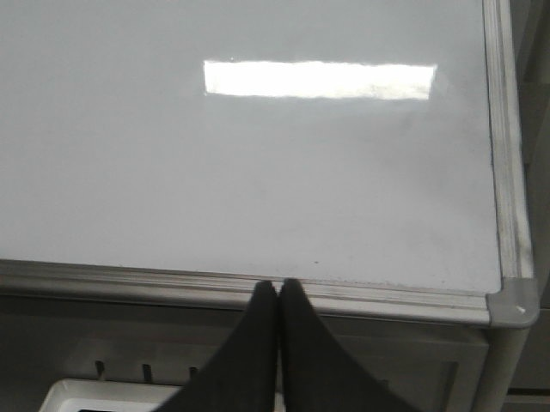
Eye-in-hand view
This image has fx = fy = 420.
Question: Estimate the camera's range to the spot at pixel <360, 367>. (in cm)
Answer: 7.3

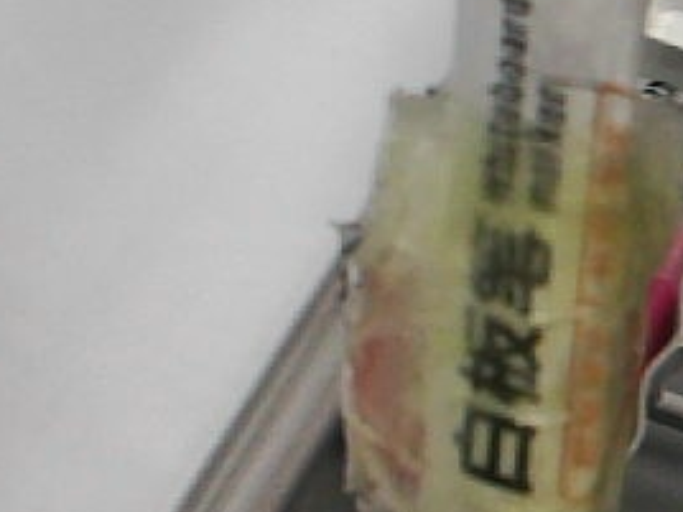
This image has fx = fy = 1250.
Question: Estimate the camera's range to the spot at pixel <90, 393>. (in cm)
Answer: 21.6

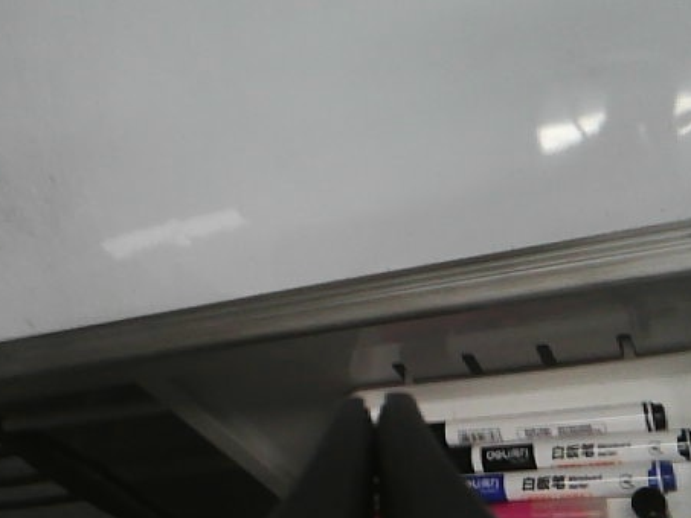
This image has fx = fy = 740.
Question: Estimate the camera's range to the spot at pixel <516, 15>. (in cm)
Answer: 25.2

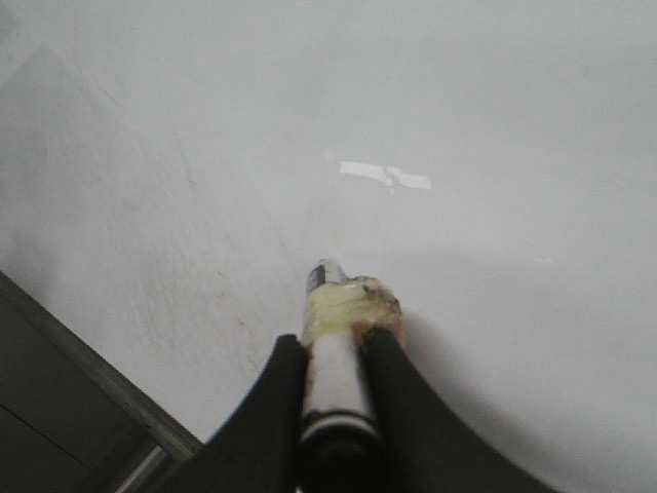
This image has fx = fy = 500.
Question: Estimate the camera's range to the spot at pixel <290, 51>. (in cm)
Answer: 21.0

